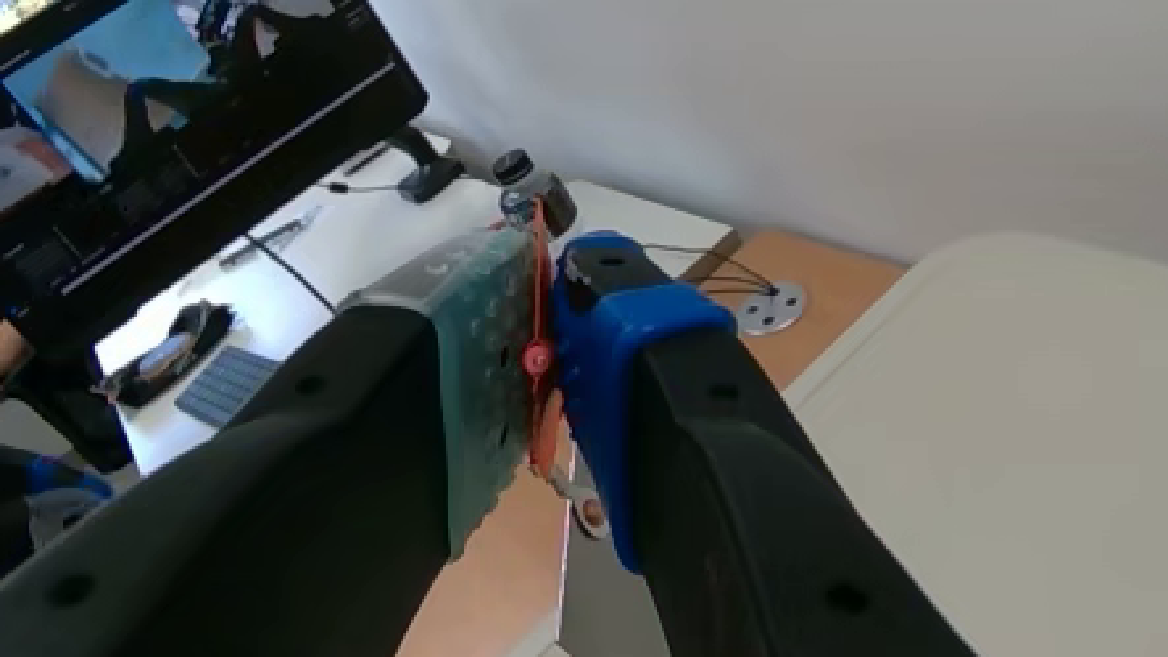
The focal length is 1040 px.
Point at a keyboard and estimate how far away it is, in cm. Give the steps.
Location: (238, 373)
Edge pixels: (194, 416), (255, 354)
Span in the image = sqrt((255 - 194)**2 + (416 - 354)**2) = 87 px
Real span ~ 11.4 cm
Distance from the camera = focal length * real span / span in the image = 1040 * 11.4 / 87 = 136.3 cm
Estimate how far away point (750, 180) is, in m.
1.13
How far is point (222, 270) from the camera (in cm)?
181.5
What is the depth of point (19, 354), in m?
2.27
